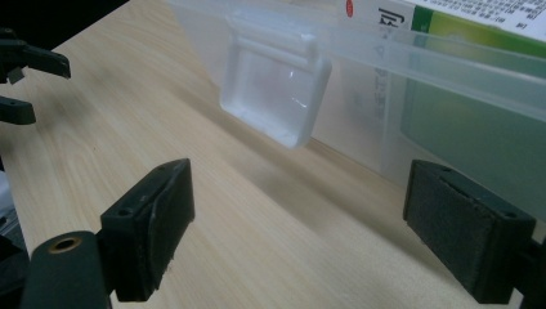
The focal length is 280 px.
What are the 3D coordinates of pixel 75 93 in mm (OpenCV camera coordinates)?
(-251, -79, 354)

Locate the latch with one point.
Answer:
(277,97)

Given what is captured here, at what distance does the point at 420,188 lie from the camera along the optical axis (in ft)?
0.295

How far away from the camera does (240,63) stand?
0.166 m

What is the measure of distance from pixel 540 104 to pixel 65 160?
0.352 m

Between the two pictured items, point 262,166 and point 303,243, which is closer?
point 303,243

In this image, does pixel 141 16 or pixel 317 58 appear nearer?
pixel 317 58

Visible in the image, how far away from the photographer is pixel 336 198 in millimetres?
184

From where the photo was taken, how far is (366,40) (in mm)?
108

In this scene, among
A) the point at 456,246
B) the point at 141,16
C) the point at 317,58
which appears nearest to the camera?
the point at 456,246

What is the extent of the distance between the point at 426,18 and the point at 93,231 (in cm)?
26.1

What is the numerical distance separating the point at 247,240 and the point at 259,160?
62 mm

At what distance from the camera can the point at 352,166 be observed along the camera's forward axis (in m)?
0.194

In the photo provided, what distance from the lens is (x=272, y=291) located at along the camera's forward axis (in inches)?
6.40

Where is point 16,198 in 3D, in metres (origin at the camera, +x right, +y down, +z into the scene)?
(-0.247, 0.042, 0.268)

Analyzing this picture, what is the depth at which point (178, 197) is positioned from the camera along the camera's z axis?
0.281ft

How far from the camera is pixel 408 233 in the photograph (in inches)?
6.31

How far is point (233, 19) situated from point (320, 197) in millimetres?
120

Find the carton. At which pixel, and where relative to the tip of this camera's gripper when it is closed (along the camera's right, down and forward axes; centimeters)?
(477, 22), offset (6.7, -5.7, -1.0)
